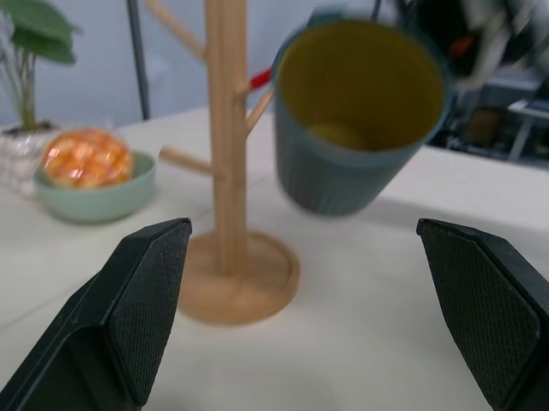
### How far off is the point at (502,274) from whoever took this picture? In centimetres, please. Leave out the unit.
6.8

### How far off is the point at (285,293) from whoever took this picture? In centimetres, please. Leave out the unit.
29.7

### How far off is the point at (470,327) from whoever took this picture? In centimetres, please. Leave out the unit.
7.3

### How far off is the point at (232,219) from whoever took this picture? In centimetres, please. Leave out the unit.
29.0

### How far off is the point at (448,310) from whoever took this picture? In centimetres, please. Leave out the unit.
8.4

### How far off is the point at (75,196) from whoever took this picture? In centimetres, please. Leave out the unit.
34.4

